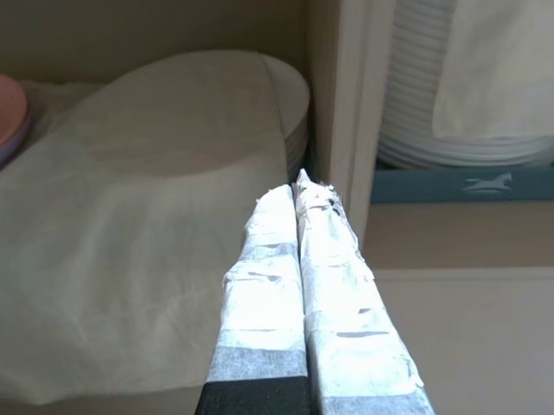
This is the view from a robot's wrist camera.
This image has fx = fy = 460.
### Given the surface at column 191, row 318 and the surface at column 378, row 88, return the one closer to the camera.
surface at column 378, row 88

### How far is the surface at column 410, row 319 from me, looking through this camera (mm)? Just the number.
442

### Please identify which of the surface at column 170, row 183 and the surface at column 8, row 59 is nearest the camera.
surface at column 170, row 183

### How far is the surface at column 378, row 88 located from the surface at column 498, row 294 (mm)? Just the number.
243

### Distance from camera to the surface at column 498, row 294: does it exceed 200 mm? True or false?
true

### Can you tell how far the surface at column 443, row 116 is from the camera (mm)? Just the number.
406

